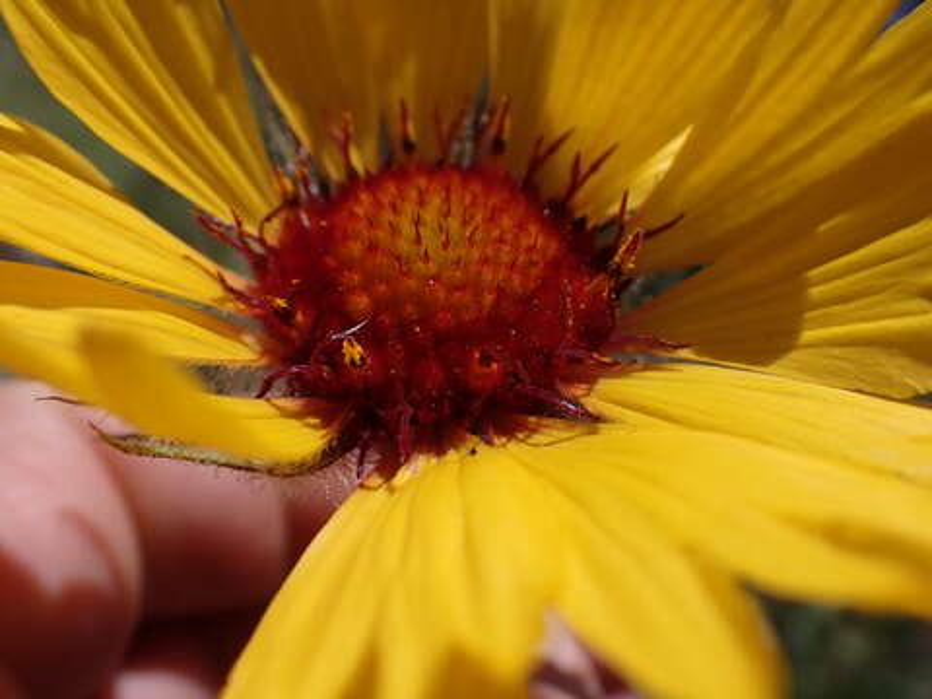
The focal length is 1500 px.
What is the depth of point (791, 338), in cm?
10.2
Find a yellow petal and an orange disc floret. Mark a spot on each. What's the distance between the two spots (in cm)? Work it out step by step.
Yellow petal: pixel (189, 404), depth: about 7.0 cm
Orange disc floret: pixel (432, 303), depth: about 10.3 cm
Offset across the image: about 1.2 cm
Depth offset = 10.3 - 7.0 = 3.3 cm
Total distance = sqrt(offset across the image^2 + depth offset^2) = sqrt(1.2^2 + 3.3^2) = 3.5 cm
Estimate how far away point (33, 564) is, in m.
0.090
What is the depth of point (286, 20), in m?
0.116
